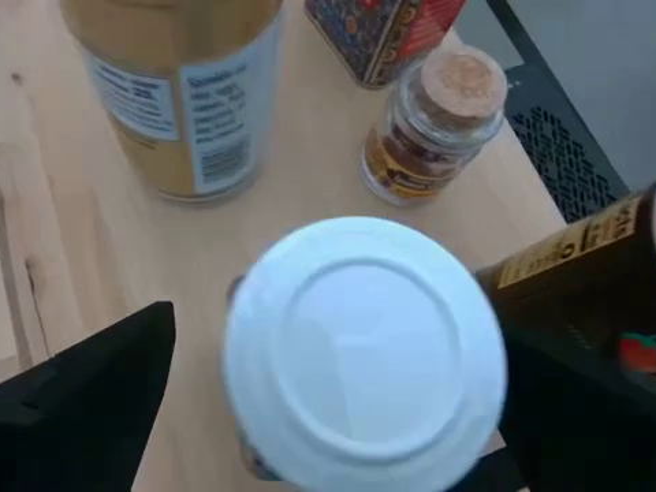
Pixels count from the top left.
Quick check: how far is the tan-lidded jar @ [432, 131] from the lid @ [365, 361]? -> ~4.4 inches
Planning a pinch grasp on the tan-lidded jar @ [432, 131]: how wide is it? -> ~1.4 inches
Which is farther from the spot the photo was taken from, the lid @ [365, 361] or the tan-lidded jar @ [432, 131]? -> the tan-lidded jar
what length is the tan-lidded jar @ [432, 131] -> ~2.6 inches
